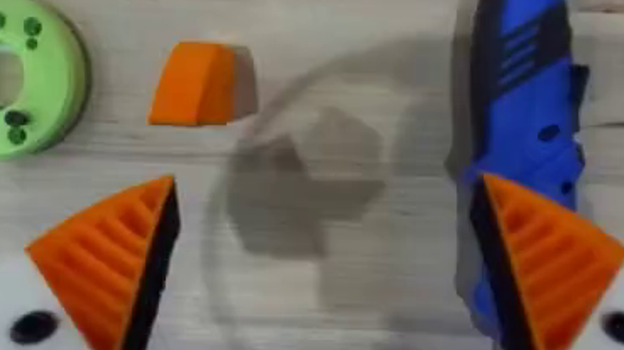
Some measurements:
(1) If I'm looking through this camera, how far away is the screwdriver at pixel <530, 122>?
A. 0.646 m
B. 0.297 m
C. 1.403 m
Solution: B. 0.297 m
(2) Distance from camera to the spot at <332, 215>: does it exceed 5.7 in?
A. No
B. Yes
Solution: B. Yes
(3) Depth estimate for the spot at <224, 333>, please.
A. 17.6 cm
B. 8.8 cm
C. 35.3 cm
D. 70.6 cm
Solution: C. 35.3 cm
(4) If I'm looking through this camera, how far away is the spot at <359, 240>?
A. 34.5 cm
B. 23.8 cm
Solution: A. 34.5 cm
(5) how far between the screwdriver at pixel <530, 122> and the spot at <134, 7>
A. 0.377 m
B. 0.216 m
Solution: B. 0.216 m
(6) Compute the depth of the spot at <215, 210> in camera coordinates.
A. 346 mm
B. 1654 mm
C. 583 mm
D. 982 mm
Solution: A. 346 mm
